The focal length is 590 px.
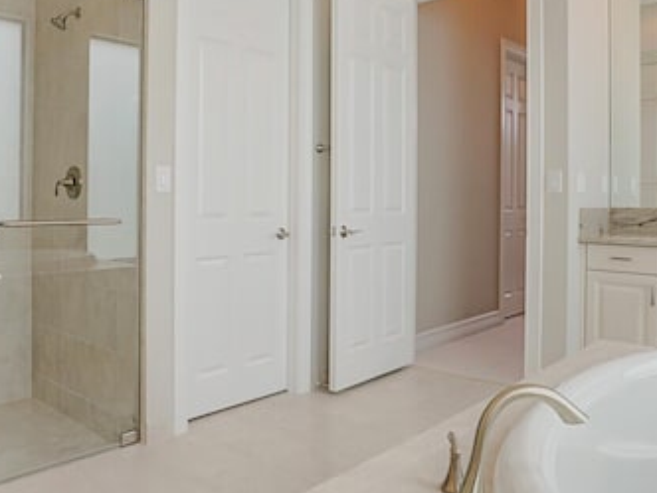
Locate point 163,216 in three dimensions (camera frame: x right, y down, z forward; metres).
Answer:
(-0.72, -0.13, 2.54)

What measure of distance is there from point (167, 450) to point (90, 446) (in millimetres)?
333

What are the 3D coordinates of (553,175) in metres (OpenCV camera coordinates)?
(1.16, -0.38, 3.16)

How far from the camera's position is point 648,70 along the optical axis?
3.47 m

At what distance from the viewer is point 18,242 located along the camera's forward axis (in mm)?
2457

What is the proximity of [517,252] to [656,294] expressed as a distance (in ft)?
7.60

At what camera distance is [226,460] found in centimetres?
241

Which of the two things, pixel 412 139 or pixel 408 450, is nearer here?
pixel 408 450

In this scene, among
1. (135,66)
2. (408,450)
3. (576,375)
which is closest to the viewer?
(408,450)

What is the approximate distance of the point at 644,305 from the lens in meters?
3.12

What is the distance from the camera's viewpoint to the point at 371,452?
8.24 ft

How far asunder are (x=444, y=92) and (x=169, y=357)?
2.80 meters

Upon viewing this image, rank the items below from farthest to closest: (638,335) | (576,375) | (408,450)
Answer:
(638,335)
(576,375)
(408,450)

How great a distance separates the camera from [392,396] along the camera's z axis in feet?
10.6

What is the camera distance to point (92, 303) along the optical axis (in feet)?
8.67

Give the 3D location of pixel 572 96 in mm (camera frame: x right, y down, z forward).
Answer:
(1261, -791, 3107)

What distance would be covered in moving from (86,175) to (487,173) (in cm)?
337

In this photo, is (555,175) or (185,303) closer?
(185,303)

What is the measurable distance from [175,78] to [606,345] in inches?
78.6

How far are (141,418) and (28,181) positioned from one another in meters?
1.13

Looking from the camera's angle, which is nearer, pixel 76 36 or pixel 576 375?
pixel 576 375

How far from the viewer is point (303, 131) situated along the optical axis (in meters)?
3.12

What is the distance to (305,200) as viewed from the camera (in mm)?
3155
